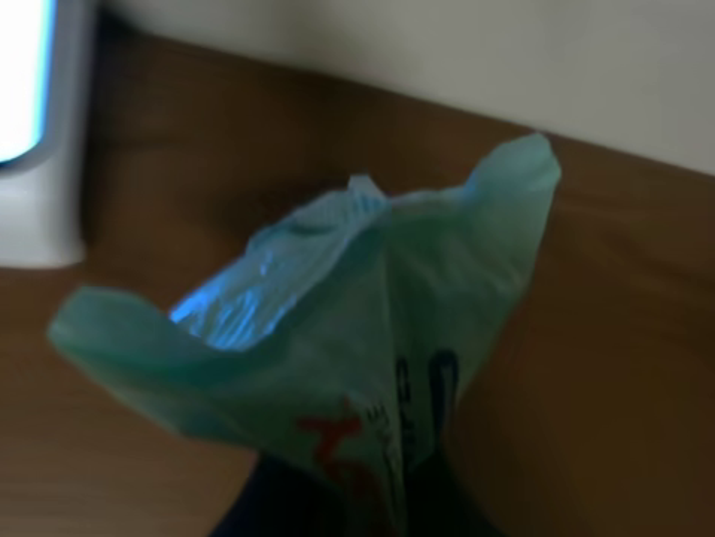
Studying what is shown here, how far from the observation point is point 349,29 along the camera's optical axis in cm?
26.9

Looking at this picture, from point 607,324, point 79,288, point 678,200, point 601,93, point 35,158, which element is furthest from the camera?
point 678,200

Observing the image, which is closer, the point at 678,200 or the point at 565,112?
the point at 565,112

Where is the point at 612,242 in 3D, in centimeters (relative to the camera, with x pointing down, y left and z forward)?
(-2.0, -19.7, 38.0)

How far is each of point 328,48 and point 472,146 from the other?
0.408ft

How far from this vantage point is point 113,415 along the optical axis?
230mm

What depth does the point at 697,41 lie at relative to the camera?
27.2 cm

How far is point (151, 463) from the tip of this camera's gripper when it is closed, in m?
0.179

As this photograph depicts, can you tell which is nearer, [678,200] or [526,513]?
[526,513]

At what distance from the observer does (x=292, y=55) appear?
11.50 inches

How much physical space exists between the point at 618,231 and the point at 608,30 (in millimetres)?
169

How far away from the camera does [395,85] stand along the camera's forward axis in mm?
322

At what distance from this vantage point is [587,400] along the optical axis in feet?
1.117

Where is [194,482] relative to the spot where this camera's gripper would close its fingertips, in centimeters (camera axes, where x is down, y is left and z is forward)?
(7.2, 7.8, 14.3)

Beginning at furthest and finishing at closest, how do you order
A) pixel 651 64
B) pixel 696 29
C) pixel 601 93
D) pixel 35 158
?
1. pixel 601 93
2. pixel 651 64
3. pixel 696 29
4. pixel 35 158

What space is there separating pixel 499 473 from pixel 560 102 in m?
0.247

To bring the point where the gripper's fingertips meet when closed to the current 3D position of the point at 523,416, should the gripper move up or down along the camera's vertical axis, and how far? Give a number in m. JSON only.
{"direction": "down", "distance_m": 0.062}

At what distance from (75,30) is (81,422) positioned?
0.173m

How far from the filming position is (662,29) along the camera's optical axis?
0.265m

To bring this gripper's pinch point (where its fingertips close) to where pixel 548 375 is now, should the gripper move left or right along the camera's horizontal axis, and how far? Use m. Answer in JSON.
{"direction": "right", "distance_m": 0.133}

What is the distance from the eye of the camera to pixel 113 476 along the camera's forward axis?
0.225m

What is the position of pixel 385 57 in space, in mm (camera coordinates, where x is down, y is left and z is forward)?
(-128, -16, 293)

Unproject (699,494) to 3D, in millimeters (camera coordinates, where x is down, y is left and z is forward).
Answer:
(165, -249, 359)

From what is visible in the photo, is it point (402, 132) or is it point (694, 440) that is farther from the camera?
point (694, 440)

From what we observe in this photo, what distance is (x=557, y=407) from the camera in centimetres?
32.9

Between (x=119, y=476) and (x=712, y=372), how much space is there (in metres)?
0.430

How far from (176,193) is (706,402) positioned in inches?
16.38
